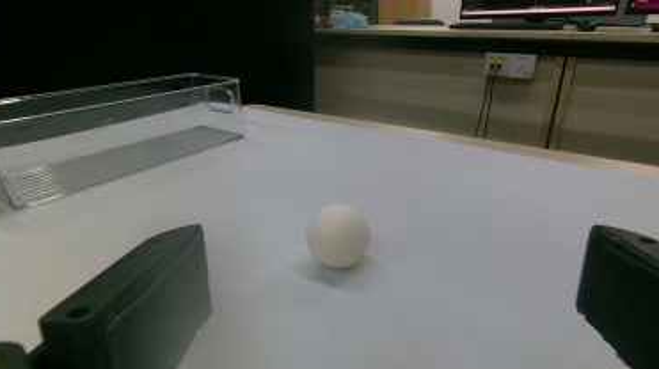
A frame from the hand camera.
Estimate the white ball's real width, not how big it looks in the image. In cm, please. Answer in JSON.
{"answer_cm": 3.8}
